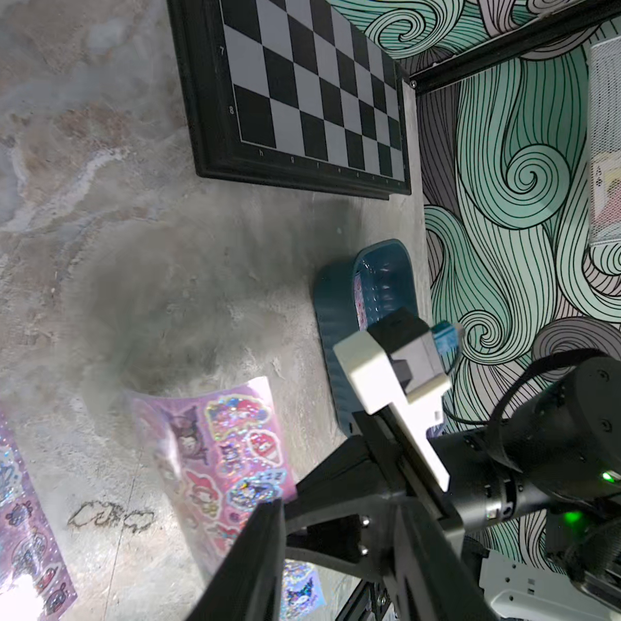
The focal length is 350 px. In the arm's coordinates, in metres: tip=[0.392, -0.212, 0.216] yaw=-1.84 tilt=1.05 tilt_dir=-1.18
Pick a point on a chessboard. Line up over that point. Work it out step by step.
Chessboard: at (293, 87)
Where the gripper would land: (71, 423)
Error right in the image ≈ 0.146 m
Error up in the image ≈ 0.276 m
Image right, in the arm's axes = (cos(yaw), sin(yaw)) = (cos(-1.84), sin(-1.84)) = (-0.266, -0.964)
Image up, in the arm's axes = (-sin(yaw), cos(yaw)) = (0.964, -0.266)
Move = error right * image right + error up * image up = 0.146 * (-0.266, -0.964) + 0.276 * (0.964, -0.266) = (0.227, -0.214) m
Target = tip + move = (0.392, -0.212) + (0.227, -0.214) = (0.619, -0.426) m
Length of the move = sqrt(0.227^2 + (-0.214)^2) = 0.312 m
Lined up before moving (within 0.02 m)? 0.312 >= 0.02, so no
